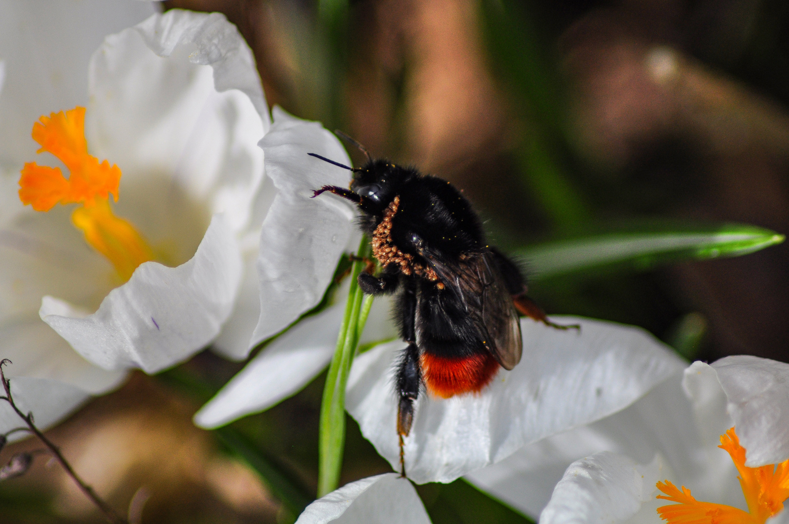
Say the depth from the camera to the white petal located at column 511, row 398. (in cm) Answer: 8.2
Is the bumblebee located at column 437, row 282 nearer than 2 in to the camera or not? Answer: no
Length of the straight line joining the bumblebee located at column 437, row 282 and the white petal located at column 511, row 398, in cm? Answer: 1.1
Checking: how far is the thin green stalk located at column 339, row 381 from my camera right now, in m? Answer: 0.077
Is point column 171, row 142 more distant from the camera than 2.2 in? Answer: yes
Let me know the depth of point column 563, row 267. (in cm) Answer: 9.0
